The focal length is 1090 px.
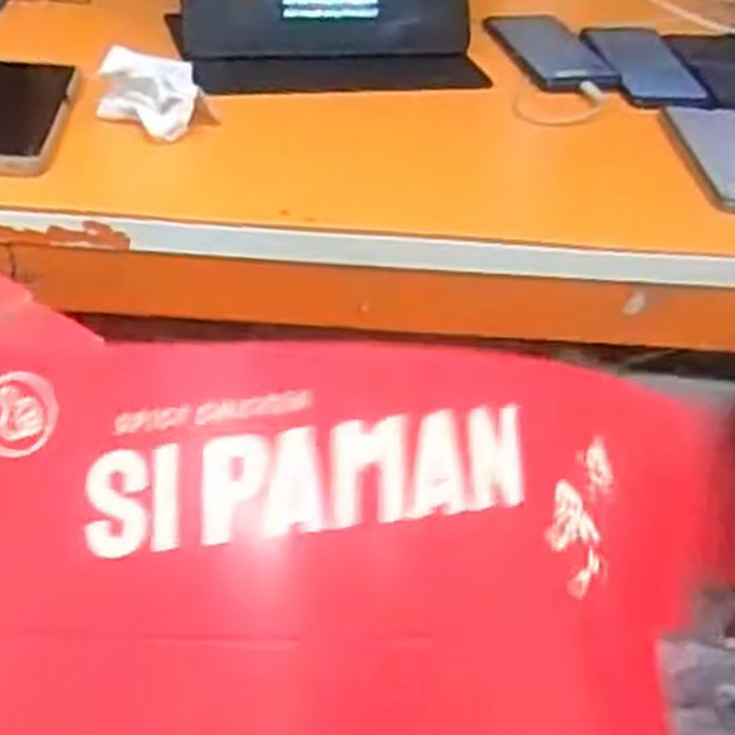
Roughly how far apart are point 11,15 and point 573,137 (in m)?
0.478

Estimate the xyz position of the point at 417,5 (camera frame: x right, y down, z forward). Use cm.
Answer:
(4.4, -31.5, 94.5)

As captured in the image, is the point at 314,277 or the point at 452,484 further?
the point at 314,277

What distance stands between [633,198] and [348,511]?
631 mm

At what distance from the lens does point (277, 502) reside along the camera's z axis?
0.216 m

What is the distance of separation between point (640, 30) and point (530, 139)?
0.290 metres

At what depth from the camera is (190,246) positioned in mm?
690

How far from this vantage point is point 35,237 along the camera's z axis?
0.693m

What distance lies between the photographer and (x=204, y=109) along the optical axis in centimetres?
79.4

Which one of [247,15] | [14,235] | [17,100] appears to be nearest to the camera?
[14,235]

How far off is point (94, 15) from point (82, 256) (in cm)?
35.5

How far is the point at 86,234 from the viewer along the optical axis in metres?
0.688

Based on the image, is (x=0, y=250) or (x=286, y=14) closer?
(x=0, y=250)

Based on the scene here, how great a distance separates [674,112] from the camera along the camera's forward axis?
2.897 ft

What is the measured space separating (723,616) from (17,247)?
78.4 cm

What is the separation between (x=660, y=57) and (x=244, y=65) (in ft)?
1.251

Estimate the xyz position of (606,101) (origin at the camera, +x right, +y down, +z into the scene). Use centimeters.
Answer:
(19.7, -22.0, 90.8)

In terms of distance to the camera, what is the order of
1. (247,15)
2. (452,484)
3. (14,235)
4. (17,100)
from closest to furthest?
1. (452,484)
2. (14,235)
3. (17,100)
4. (247,15)

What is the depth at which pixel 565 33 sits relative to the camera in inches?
40.97

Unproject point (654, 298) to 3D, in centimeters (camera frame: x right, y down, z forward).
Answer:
(19.3, -4.6, 74.4)

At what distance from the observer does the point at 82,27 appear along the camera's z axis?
35.93 inches

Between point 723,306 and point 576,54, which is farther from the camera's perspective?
point 576,54

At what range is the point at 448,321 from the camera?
0.729 m
